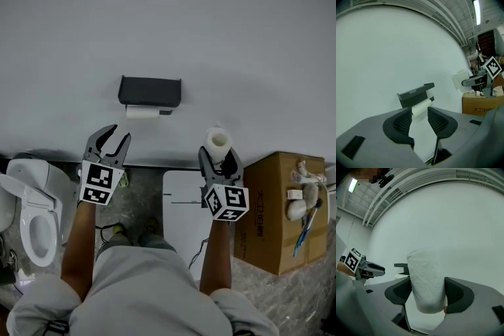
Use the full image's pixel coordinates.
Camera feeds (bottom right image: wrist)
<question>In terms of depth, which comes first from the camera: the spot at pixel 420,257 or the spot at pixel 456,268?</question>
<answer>spot at pixel 420,257</answer>
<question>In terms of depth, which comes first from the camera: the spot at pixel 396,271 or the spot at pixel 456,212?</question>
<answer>spot at pixel 456,212</answer>
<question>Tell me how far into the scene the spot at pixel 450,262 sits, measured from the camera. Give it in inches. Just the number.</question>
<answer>9.8</answer>
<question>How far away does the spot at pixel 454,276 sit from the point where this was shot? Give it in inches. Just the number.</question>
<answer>8.8</answer>
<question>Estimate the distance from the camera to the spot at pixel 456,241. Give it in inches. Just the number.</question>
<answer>9.6</answer>
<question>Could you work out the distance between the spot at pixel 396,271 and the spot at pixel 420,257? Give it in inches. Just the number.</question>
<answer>18.4</answer>
